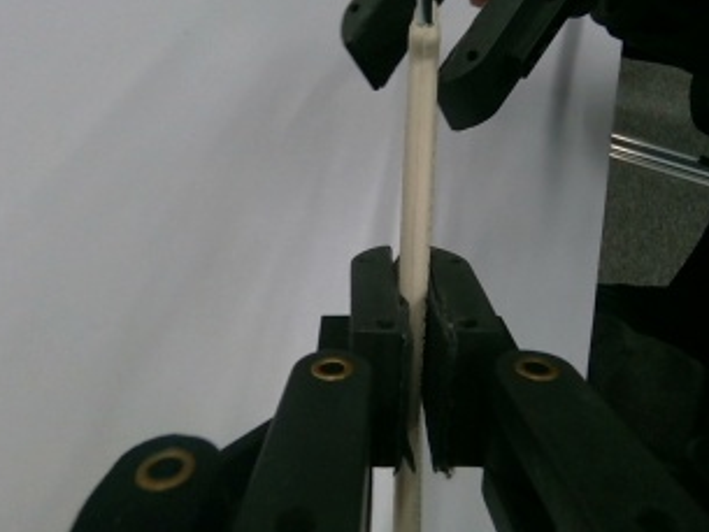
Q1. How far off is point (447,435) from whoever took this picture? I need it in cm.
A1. Point (447,435) lies at roughly 8.2cm from the camera.

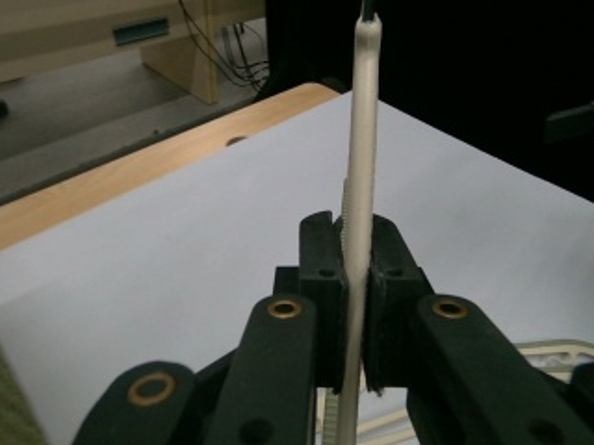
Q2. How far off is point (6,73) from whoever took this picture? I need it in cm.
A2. Point (6,73) lies at roughly 122.4cm from the camera.

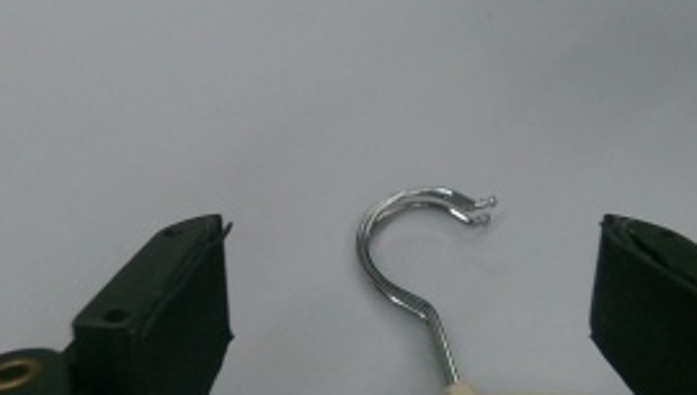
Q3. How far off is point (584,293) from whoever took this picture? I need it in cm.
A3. Point (584,293) lies at roughly 19.1cm from the camera.

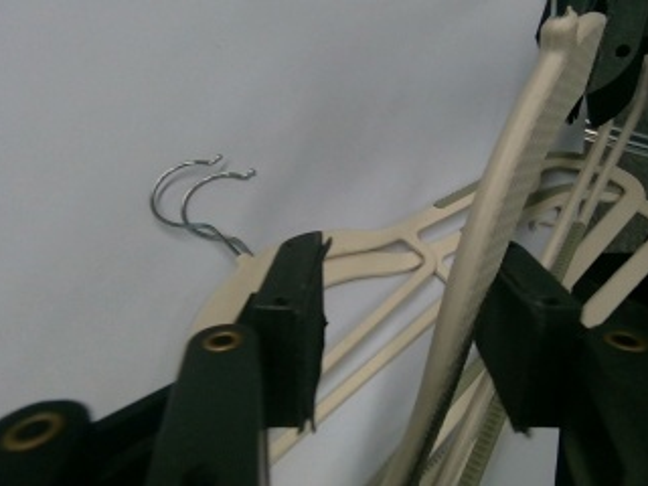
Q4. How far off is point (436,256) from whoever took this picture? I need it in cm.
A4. Point (436,256) lies at roughly 23.8cm from the camera.

